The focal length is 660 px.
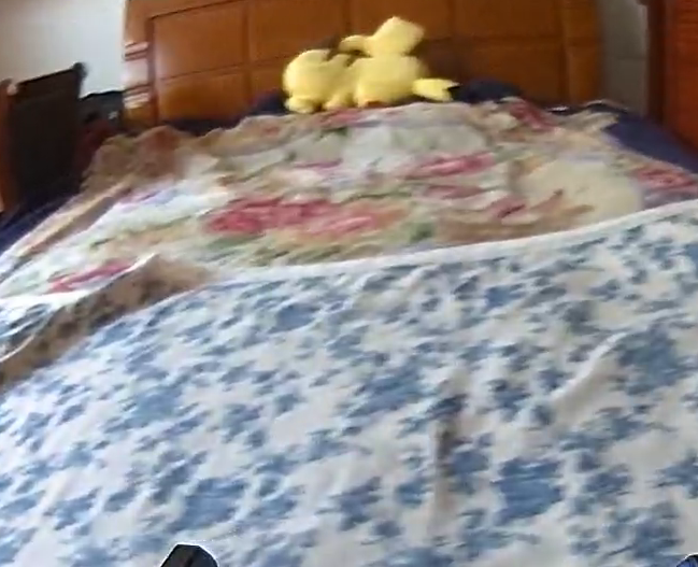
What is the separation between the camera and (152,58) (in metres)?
1.999

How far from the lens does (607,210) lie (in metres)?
0.850

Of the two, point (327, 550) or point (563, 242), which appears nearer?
point (327, 550)

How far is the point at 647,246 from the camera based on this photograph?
0.706m

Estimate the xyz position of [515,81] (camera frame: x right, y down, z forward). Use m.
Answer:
(0.474, -0.610, 1.863)

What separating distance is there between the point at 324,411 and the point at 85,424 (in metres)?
0.239

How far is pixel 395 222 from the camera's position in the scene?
1015 millimetres

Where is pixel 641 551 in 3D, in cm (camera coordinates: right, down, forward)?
(17.0, 15.5, 33.8)

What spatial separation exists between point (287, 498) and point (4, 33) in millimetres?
2326

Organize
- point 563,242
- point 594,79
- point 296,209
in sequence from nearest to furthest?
1. point 563,242
2. point 296,209
3. point 594,79

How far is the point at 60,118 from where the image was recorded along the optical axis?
1645mm

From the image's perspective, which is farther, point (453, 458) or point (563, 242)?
point (563, 242)

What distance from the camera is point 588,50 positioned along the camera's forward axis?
182.8 centimetres

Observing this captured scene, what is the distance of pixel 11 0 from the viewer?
2037 mm

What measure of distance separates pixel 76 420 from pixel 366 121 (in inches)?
48.49

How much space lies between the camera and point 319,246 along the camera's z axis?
0.958 metres

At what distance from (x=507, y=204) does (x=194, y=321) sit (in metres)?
0.522
